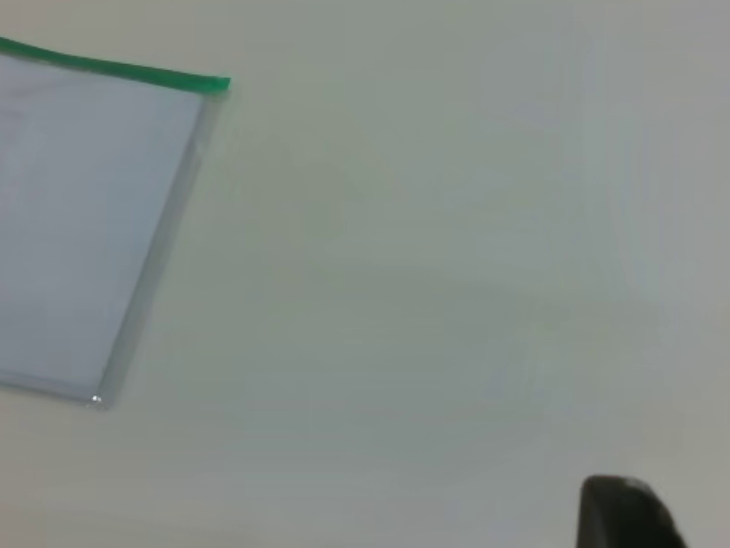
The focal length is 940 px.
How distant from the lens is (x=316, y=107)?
615 mm

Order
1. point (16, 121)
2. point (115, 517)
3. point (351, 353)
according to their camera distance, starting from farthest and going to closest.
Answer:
1. point (16, 121)
2. point (351, 353)
3. point (115, 517)

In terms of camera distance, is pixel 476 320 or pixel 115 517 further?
pixel 476 320

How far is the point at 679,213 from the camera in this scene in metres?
0.597

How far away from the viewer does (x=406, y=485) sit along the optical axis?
48.5 cm

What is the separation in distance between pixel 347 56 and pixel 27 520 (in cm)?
35.9

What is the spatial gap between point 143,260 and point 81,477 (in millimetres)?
131

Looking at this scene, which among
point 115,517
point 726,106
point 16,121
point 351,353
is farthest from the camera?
point 726,106

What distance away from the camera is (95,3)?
2.113 feet

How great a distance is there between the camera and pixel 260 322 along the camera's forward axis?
0.527 metres

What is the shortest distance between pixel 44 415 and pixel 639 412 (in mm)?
317

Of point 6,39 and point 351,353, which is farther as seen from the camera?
point 6,39

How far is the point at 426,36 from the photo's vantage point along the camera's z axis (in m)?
0.658

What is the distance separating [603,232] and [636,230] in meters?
0.021

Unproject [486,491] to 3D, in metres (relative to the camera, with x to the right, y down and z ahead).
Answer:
(0.063, 0.112, 0.488)

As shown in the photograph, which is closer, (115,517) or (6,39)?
(115,517)

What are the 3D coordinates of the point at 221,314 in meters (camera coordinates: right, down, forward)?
(-0.081, 0.023, 0.527)

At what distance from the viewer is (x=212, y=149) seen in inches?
23.14

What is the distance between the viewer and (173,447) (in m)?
0.483

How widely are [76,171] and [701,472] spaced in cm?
39.3

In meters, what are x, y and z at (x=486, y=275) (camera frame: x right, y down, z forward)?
(0.072, 0.001, 0.558)

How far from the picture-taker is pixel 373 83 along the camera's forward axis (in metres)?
0.630

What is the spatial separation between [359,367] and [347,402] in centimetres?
2.3
